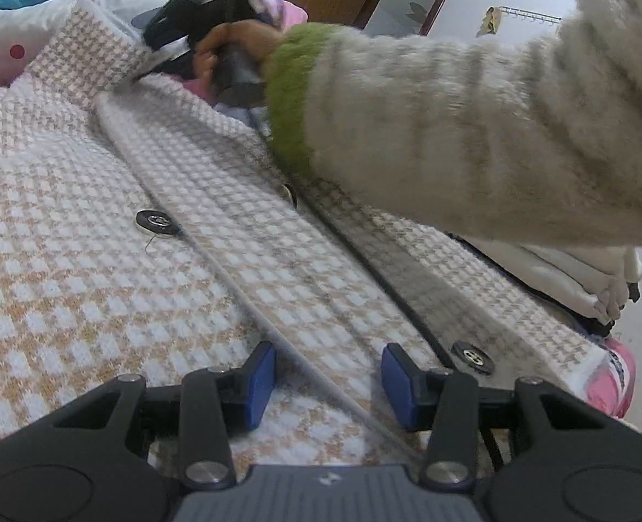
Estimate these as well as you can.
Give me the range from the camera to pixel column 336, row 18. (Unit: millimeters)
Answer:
2459 mm.
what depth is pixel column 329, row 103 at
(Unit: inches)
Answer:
10.8 in.
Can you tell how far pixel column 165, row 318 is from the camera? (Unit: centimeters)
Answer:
14.1 cm.
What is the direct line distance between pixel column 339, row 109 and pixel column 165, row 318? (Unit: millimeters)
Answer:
192 mm.
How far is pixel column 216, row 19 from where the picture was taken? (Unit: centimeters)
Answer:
35.1 cm.
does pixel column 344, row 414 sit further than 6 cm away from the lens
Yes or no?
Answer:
Yes.
